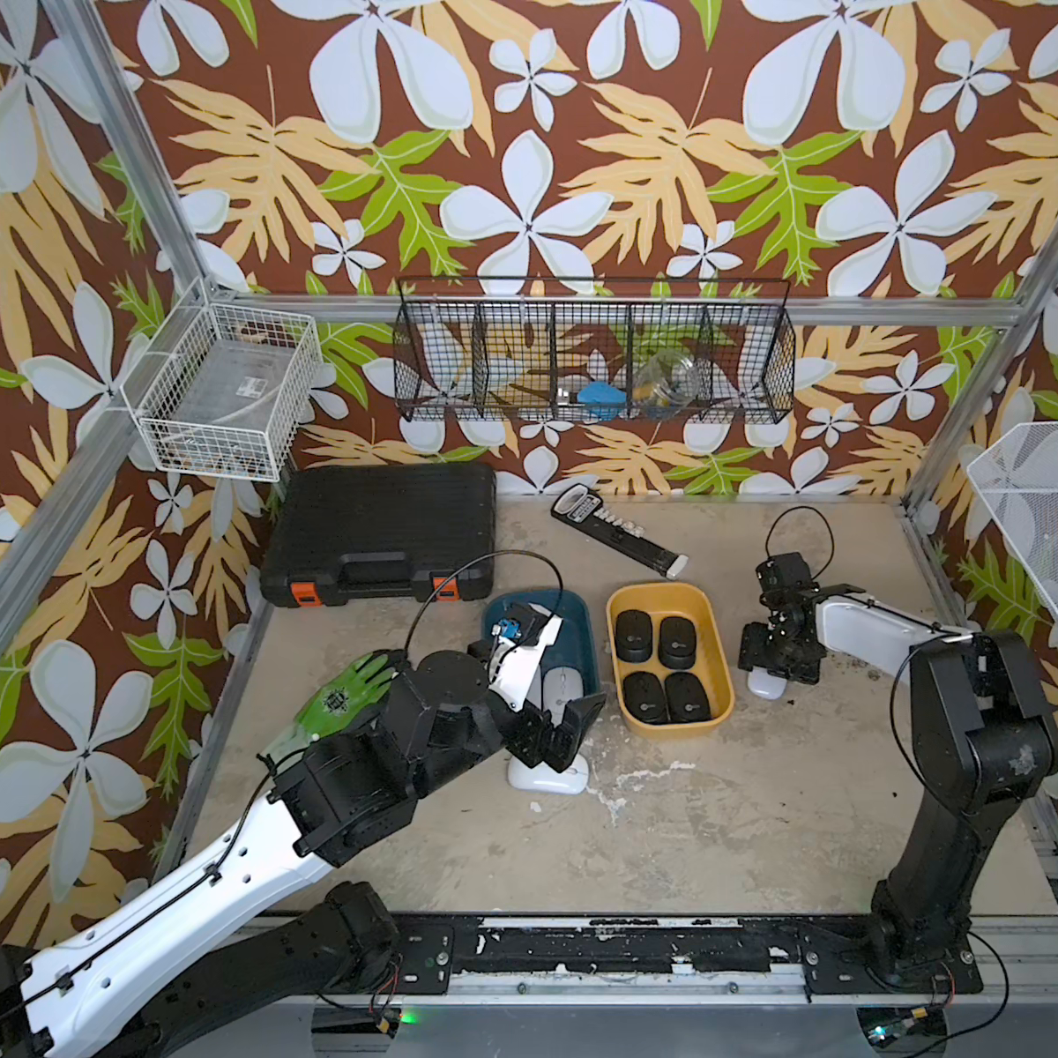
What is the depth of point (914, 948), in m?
0.647
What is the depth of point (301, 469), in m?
1.204
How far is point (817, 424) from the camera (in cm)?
112.8
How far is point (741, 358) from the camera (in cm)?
102.1
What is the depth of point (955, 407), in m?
1.098
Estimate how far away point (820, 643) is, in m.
0.729
